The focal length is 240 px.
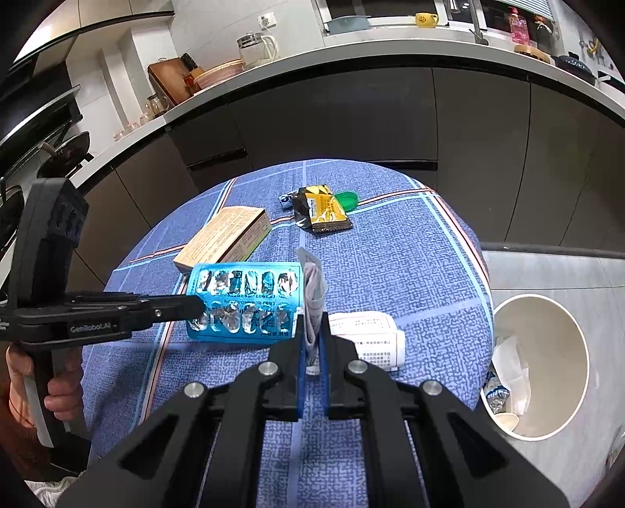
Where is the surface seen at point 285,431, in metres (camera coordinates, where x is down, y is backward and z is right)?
(0.114, -0.129, -0.019)

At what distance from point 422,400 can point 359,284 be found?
142 mm

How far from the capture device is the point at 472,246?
0.19 metres

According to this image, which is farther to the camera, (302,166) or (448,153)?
(448,153)

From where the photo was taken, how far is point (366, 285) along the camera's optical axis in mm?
199

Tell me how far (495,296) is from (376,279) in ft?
2.63

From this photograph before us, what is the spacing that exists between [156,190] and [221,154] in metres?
0.31

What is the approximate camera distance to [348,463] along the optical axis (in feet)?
0.34

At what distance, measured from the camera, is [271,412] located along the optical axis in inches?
2.61

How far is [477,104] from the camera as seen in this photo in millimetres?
463

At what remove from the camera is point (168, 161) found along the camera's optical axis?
33.25 inches

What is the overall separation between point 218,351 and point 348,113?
2.326 ft

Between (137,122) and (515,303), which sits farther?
(137,122)

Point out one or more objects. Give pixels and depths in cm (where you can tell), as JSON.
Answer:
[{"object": "tan cardboard box", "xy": [225, 244], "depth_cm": 24.0}, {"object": "white bin", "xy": [541, 367]}, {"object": "round table", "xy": [410, 266], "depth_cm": 19.9}, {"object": "green cap", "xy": [348, 199], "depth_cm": 29.0}, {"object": "folded grey-white paper leaflet", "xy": [315, 293], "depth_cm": 10.8}, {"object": "black-and-yellow wrapper", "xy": [322, 213], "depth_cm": 25.9}]

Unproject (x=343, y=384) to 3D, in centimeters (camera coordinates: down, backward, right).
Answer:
(4.3, -7.5, 1.0)

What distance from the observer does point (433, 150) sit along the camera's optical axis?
630mm

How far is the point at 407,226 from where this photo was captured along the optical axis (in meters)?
0.23

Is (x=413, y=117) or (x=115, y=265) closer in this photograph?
(x=413, y=117)
